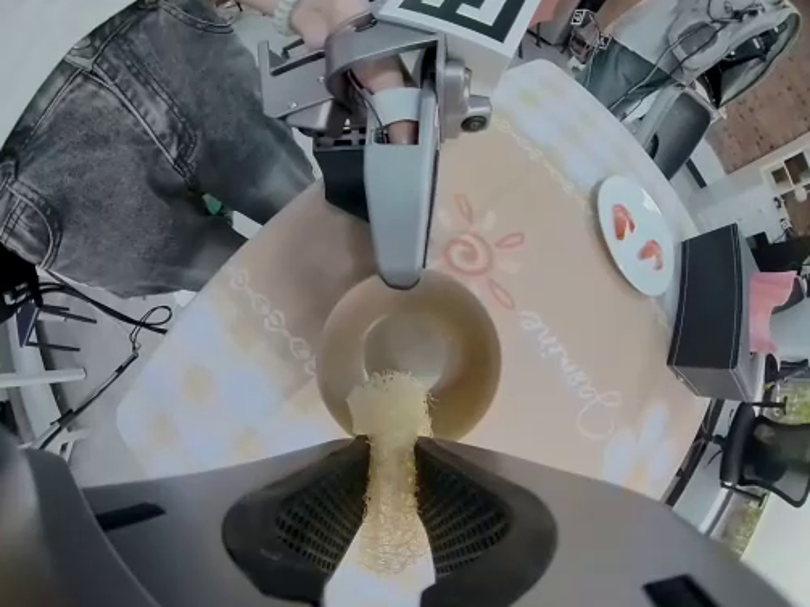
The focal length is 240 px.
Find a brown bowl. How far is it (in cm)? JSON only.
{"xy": [432, 330], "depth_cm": 19.5}
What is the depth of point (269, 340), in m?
0.199
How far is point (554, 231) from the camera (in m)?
0.217
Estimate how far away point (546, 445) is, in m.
0.200
